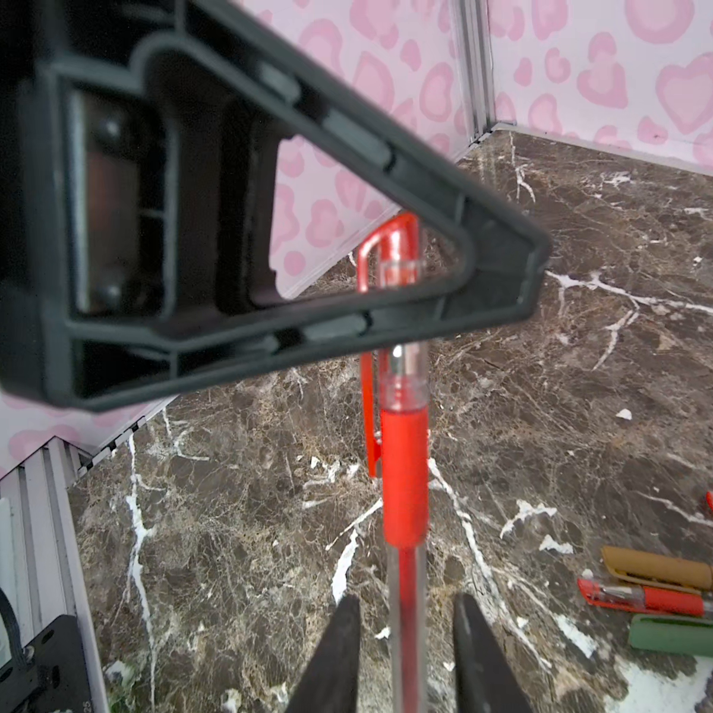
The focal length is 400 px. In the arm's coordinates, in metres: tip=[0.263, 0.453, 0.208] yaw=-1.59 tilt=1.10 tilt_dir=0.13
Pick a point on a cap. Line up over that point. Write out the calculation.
Cap: at (396, 248)
Going straight down, the gripper lands at: (398, 585)
Gap right in the picture ≈ 0.016 m
Gap up in the picture ≈ 0.045 m
Picture right, in the arm's axes = (cos(yaw), sin(yaw)) = (cos(-1.59), sin(-1.59)) = (-0.019, -1.000)
Picture up, in the arm's axes = (-sin(yaw), cos(yaw)) = (1.000, -0.019)
Move = gap right × picture right + gap up × picture up = 0.016 × (-0.019, -1.000) + 0.045 × (1.000, -0.019) = (0.045, -0.017) m
Target = tip + move = (0.263, 0.453) + (0.045, -0.017) = (0.308, 0.436) m
Length of the move = √(0.045² + (-0.017)²) = 0.048 m
Already lined up (within 0.02 m)? 0.048 ≥ 0.02, so no
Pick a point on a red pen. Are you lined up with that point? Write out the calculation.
Red pen: at (404, 476)
Going straight down, the gripper lands at: (398, 585)
Gap right in the picture ≈ 0.008 m
Gap up in the picture ≈ 0.017 m
Picture right, in the arm's axes = (cos(yaw), sin(yaw)) = (cos(-1.59), sin(-1.59)) = (-0.019, -1.000)
Picture up, in the arm's axes = (-sin(yaw), cos(yaw)) = (1.000, -0.019)
Move = gap right × picture right + gap up × picture up = 0.008 × (-0.019, -1.000) + 0.017 × (1.000, -0.019) = (0.017, -0.008) m
Target = tip + move = (0.263, 0.453) + (0.017, -0.008) = (0.280, 0.445) m
Length of the move = √(0.017² + (-0.008)²) = 0.019 m
Lined up (within 0.02 m)? 0.019 < 0.02, so yes
